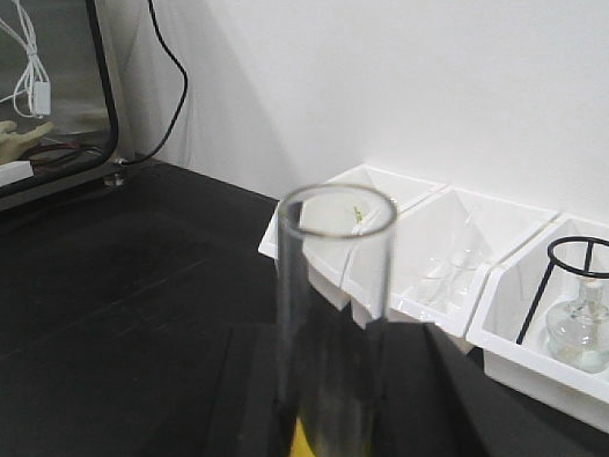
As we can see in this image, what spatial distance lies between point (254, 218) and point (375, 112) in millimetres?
298

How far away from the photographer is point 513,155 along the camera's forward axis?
725 millimetres

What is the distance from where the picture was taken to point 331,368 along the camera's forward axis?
96mm

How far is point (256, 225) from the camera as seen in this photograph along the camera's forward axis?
3.248ft

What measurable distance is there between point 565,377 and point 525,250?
15.4 cm

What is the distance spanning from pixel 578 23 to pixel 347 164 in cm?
40.7

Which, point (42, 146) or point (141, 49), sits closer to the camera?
point (42, 146)

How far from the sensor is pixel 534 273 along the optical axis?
623 mm

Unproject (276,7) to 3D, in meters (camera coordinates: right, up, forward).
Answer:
(-0.045, 0.356, 0.915)

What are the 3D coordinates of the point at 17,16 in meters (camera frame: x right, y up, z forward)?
(-0.490, 0.365, 0.998)

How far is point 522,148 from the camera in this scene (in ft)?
2.34

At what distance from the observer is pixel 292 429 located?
94mm

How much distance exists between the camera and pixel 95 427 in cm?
58.7

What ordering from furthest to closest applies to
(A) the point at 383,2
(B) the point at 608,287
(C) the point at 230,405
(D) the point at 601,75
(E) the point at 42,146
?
(E) the point at 42,146 → (A) the point at 383,2 → (D) the point at 601,75 → (B) the point at 608,287 → (C) the point at 230,405

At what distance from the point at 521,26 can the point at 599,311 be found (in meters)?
0.34

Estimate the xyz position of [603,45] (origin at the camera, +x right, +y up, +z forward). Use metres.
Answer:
(0.324, 0.198, 0.607)

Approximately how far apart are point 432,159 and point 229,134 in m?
0.46

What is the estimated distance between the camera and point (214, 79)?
108.5 cm

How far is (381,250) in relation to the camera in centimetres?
9.7

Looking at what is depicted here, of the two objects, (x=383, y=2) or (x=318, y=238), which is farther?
(x=383, y=2)

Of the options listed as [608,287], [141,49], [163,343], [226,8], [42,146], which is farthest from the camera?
[141,49]

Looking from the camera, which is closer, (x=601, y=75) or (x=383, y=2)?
(x=601, y=75)

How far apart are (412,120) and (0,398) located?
61.2cm
